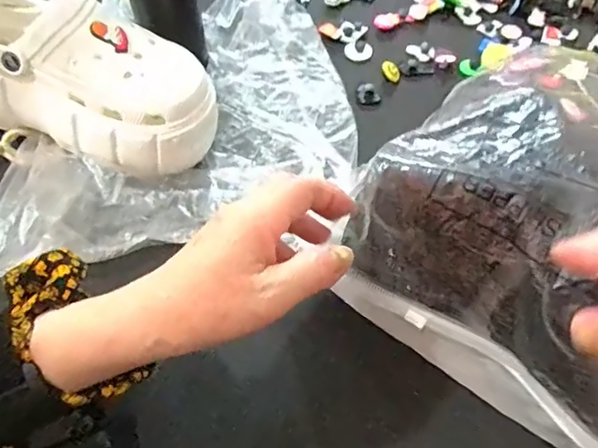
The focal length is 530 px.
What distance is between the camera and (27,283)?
10.63 inches

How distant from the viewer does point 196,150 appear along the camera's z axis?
455 millimetres

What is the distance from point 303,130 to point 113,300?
0.878 ft

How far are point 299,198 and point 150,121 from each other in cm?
19.7

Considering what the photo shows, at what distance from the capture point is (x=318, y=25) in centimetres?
58.4

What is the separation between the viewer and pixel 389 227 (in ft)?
1.07

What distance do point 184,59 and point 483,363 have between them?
325 mm

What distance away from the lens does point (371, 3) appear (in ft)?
2.02

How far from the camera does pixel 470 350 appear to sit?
330 millimetres

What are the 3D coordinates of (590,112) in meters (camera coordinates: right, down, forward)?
(0.191, -0.073, 0.358)

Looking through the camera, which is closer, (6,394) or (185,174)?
(6,394)

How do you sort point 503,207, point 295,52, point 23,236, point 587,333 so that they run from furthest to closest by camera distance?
point 295,52, point 23,236, point 503,207, point 587,333

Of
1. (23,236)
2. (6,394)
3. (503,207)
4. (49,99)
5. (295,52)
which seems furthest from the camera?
(295,52)

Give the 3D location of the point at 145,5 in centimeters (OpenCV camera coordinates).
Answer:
(-13.7, -19.5, 46.8)

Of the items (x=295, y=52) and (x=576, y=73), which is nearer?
(x=576, y=73)

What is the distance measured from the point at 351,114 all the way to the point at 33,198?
287mm

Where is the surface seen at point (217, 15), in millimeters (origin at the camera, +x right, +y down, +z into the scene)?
(-88, -223, 566)

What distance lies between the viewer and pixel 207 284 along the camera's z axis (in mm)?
253

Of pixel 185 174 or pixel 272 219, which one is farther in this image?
pixel 185 174

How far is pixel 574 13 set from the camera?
23.50 inches

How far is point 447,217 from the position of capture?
31.3cm

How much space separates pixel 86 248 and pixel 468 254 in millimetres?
280

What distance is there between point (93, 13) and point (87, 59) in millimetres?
42
